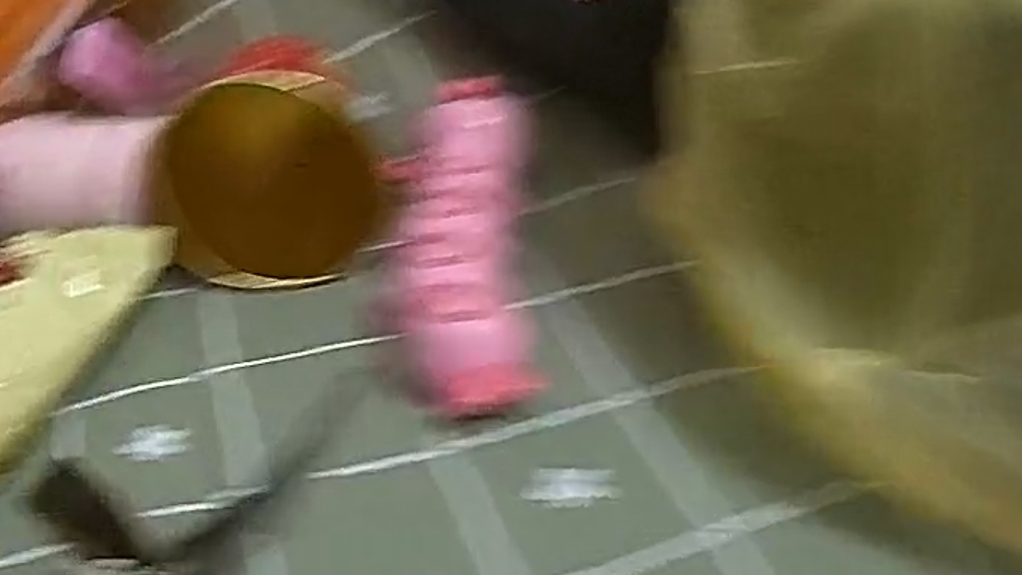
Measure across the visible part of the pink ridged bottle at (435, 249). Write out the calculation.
Real size ≈ 3.7 cm
Endpoints: (387, 252), (517, 246)
Size in the image = √((517 - 387)² + (252 - 246)²) = 130 px
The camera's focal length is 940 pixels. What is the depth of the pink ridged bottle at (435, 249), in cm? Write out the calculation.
Distance = focal length × real size / size in the image = 940 × 3.7 / 130 = 26.8 cm
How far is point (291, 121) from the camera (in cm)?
26.9
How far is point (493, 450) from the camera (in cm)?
22.9
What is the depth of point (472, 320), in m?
0.234
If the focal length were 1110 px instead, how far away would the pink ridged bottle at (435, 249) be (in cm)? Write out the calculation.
Distance = focal length × real size / size in the image = 1110 × 3.7 / 130 = 31.6 cm
